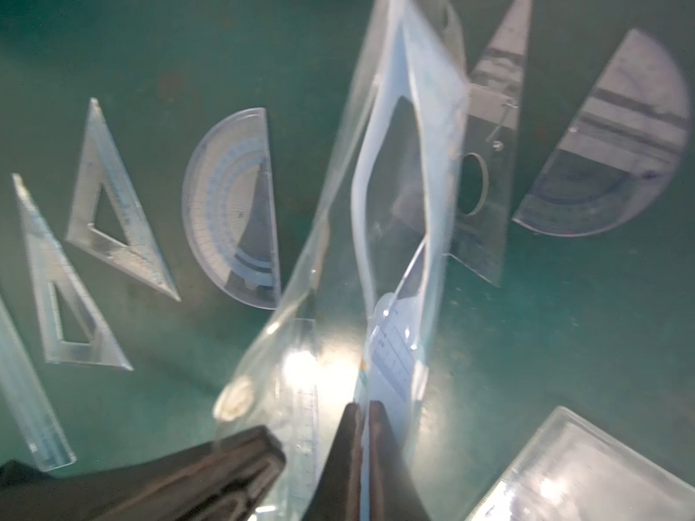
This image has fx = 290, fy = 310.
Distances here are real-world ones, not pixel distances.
* **the spot at pixel 42,464 → the spot at pixel 489,344 length:** 34.2 centimetres
* **the spot at pixel 253,483 distance from viewpoint:** 9.3 centimetres
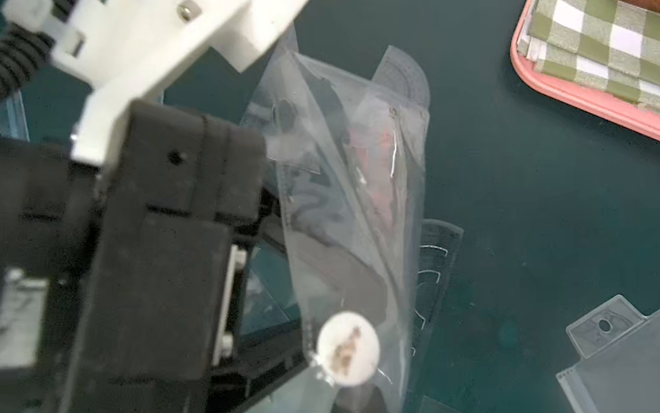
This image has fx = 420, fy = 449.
* **the spot at pixel 590,394 → the spot at pixel 508,27 length:** 25.8 centimetres
* **the spot at pixel 199,122 distance from viewpoint:** 10.2 centimetres
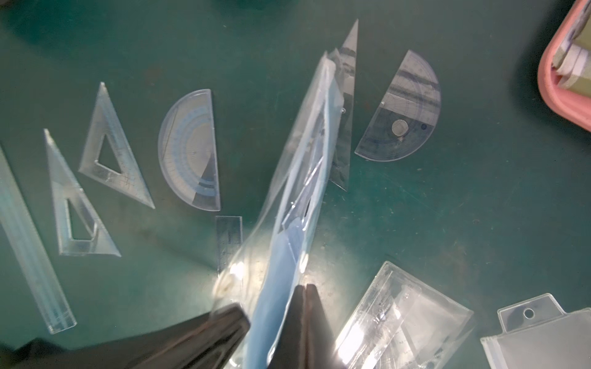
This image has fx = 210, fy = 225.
* **the spot at pixel 126,168 → the spot at pixel 199,257 length:** 11.0 centimetres
* **the spot at pixel 384,253 distance from viewpoint:** 18.6 centimetres
